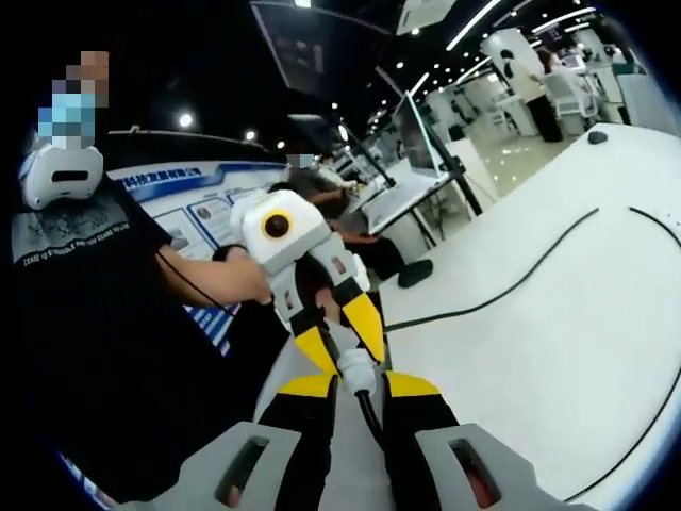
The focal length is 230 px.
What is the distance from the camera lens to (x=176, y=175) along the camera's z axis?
155.5cm

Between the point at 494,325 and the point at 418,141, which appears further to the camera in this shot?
the point at 418,141

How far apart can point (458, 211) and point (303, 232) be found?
238.3 cm

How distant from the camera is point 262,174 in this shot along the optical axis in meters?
3.260

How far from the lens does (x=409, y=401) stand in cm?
7.4

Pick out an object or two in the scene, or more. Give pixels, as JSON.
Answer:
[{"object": "thin black cable", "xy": [368, 411]}]

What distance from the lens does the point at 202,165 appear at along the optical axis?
1982 mm

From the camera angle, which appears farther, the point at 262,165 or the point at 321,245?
the point at 262,165

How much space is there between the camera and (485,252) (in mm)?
419

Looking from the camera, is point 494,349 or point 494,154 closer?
point 494,349

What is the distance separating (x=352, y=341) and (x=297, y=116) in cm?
124.5

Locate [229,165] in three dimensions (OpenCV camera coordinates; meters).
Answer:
(-1.626, -1.332, 2.490)

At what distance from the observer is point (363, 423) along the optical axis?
10.86 inches

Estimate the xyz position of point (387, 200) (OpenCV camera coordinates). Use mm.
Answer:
(128, -222, 749)

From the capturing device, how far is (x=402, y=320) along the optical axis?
444 mm

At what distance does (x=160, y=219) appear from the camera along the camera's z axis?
1.252 meters

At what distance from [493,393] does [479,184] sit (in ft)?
6.543

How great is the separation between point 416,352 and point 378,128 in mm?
5402
